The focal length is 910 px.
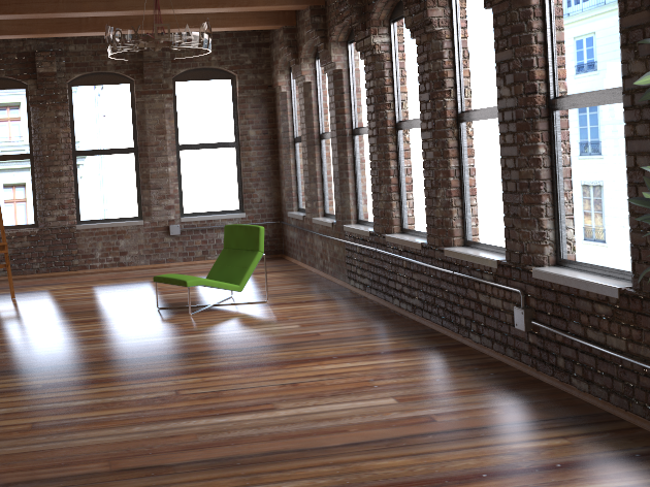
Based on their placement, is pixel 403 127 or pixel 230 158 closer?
pixel 403 127

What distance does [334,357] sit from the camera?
6731 millimetres

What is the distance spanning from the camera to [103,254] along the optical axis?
12884 mm

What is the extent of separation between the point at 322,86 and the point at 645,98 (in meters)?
8.60

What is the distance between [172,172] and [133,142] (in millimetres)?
719

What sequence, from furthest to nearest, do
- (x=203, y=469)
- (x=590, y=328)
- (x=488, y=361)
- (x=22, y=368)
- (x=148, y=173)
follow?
(x=148, y=173) → (x=22, y=368) → (x=488, y=361) → (x=590, y=328) → (x=203, y=469)

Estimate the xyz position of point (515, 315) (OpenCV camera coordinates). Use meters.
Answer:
(1.22, 0.46, 6.03)

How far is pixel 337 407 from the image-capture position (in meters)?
5.43

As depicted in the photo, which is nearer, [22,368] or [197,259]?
[22,368]

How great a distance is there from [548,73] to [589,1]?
582 millimetres

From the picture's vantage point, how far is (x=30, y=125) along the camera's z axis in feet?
41.4

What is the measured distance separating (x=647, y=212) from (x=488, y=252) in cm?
224

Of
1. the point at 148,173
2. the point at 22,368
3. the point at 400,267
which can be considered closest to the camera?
the point at 22,368

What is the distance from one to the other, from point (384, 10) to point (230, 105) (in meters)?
5.33

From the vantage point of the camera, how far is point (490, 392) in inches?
221

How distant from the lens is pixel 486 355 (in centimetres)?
658

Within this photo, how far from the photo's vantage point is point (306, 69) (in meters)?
11.3

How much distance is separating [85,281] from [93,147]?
2.14 m

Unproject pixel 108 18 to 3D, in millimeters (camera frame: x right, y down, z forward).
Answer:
(-2621, -2735, 10800)

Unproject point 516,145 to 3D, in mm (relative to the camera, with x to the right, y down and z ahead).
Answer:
(1218, -626, 5914)

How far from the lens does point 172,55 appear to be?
7177mm

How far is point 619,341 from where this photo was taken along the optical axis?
4.98 meters

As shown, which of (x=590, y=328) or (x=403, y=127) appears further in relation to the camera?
(x=403, y=127)
